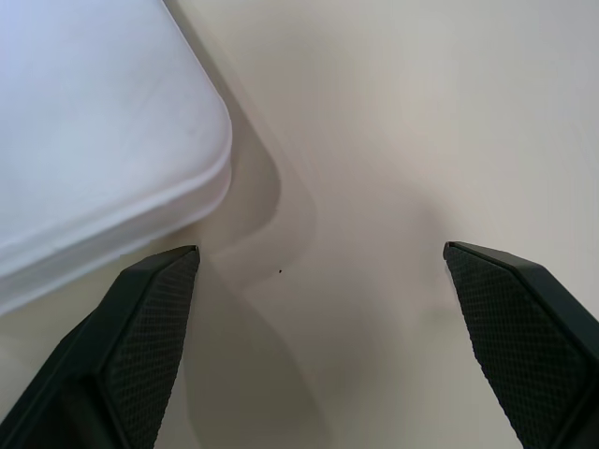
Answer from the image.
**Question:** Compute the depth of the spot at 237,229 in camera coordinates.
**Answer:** I'd say 0.109 m.

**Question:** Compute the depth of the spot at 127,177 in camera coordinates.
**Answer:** I'd say 0.086 m.

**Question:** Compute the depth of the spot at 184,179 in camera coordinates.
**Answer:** I'd say 0.089 m.

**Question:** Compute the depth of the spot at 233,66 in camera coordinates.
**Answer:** I'd say 0.126 m.

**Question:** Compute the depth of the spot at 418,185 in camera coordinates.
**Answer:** I'd say 0.124 m.

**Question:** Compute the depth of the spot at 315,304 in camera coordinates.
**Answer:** I'd say 0.106 m.

